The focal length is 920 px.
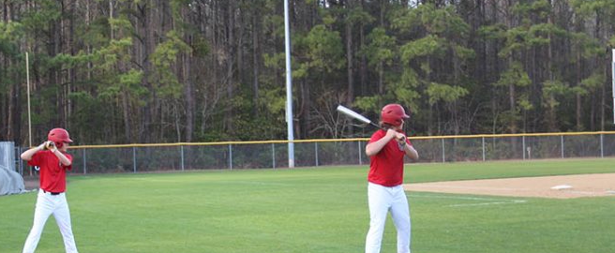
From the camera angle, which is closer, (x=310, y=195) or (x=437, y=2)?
(x=310, y=195)

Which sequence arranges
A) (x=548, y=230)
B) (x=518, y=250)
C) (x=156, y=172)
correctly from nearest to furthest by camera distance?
1. (x=518, y=250)
2. (x=548, y=230)
3. (x=156, y=172)

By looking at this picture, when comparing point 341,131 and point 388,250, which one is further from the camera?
point 341,131

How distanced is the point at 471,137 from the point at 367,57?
16.0 metres

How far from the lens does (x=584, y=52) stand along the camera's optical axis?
68.9 meters

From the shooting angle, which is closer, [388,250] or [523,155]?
[388,250]

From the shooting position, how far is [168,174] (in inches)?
1824

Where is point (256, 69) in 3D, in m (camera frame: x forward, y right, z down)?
(67.98, -3.78, -4.19)

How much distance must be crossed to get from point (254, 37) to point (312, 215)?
5118 centimetres

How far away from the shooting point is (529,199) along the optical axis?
23083mm

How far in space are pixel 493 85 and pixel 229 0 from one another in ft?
69.2

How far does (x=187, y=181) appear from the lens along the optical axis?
37.6 m

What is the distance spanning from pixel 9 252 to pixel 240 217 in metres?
6.20

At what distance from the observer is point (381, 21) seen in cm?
6862

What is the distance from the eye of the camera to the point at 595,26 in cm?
7341

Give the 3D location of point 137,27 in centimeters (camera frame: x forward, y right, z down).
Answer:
(6413, -1189, -691)

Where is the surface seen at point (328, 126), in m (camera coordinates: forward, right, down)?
(65.90, 1.51, -0.03)

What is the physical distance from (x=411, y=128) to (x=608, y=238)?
54.9 m

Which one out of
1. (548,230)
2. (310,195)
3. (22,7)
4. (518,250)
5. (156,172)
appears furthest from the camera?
(22,7)

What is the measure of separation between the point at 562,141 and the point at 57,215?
1877 inches

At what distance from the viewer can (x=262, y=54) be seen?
68925 millimetres

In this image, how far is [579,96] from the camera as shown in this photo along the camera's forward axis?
69.5 meters

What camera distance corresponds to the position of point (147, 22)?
63643 millimetres
